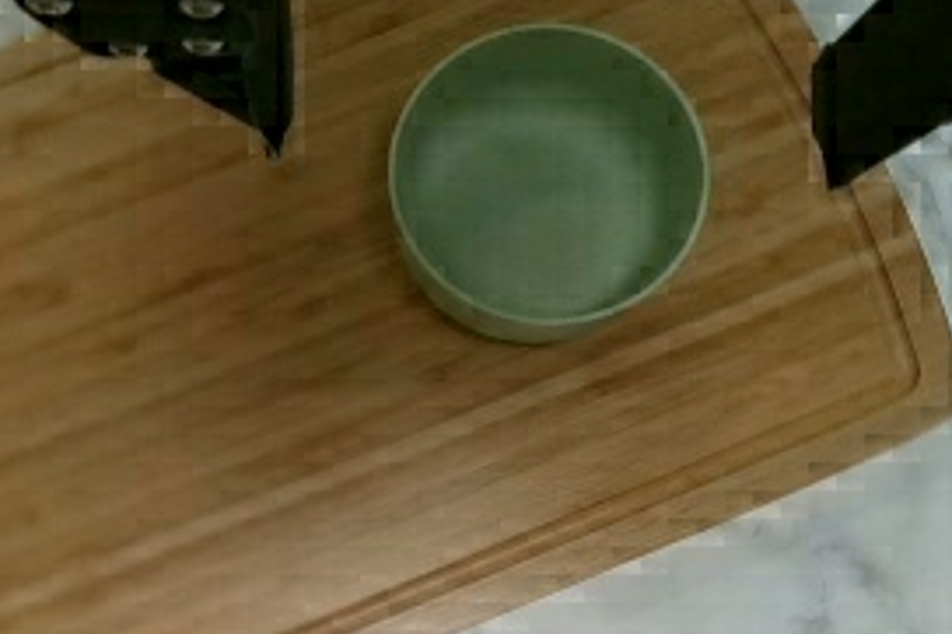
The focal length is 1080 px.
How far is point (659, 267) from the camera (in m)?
0.393
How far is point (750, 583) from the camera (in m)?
0.422
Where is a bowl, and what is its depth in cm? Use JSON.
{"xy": [547, 141], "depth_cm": 43.8}
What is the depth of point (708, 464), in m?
0.423
